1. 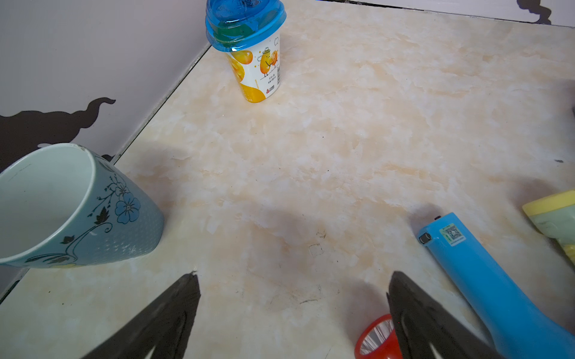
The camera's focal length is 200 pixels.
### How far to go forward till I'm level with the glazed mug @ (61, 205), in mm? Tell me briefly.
85 mm or so.

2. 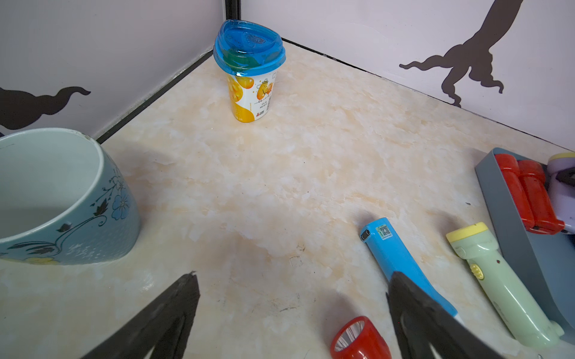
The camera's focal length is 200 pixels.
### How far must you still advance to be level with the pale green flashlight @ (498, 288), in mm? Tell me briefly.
85 mm from the fingertips.

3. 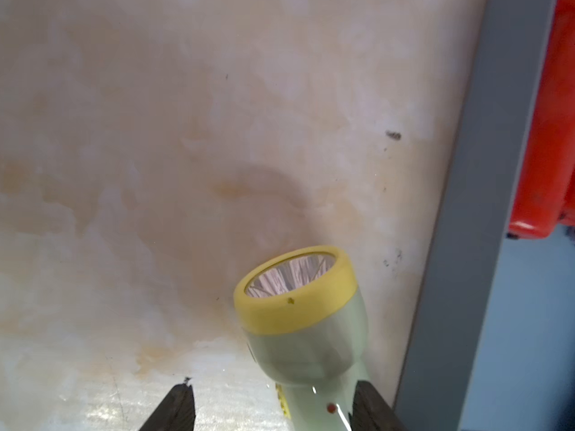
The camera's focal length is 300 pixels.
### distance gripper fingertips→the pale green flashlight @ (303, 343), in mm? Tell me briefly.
Roughly 22 mm.

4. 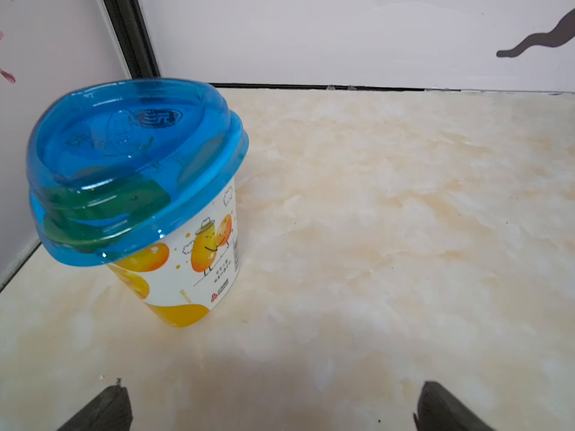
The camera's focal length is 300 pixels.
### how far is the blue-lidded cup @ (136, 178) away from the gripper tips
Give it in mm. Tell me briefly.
Roughly 87 mm.

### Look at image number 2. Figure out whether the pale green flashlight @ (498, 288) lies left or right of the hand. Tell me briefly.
From what I can see, right.

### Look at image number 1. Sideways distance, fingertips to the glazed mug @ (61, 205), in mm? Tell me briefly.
203 mm to the left.

